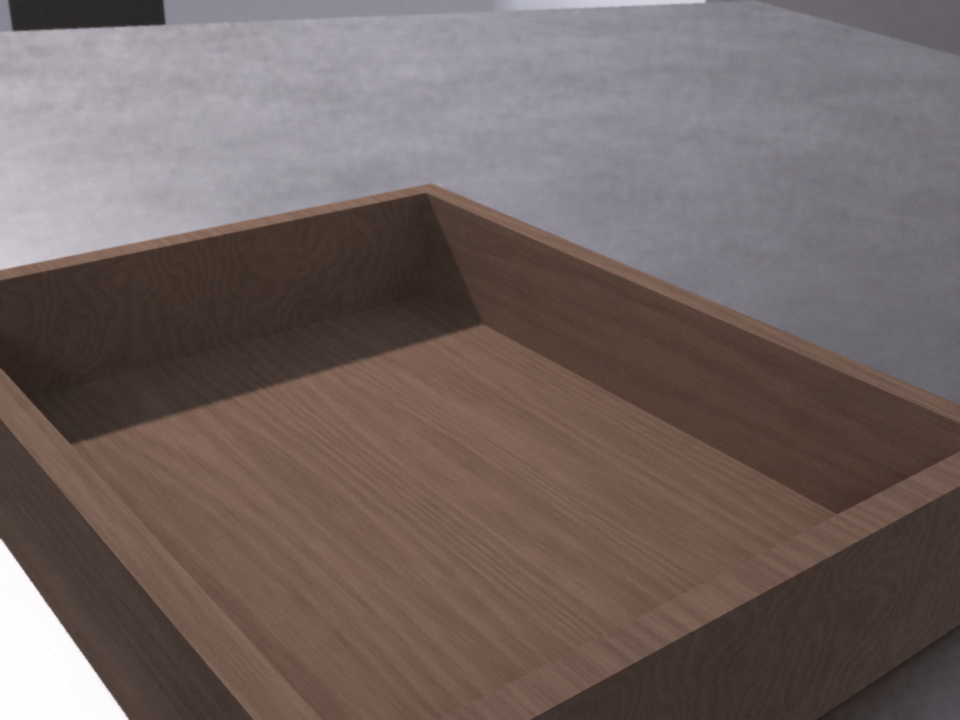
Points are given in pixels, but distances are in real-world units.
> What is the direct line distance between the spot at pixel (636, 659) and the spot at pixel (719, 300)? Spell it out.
twenty-two centimetres
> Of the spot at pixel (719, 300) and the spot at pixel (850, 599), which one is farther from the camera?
the spot at pixel (719, 300)
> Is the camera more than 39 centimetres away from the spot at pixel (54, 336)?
no
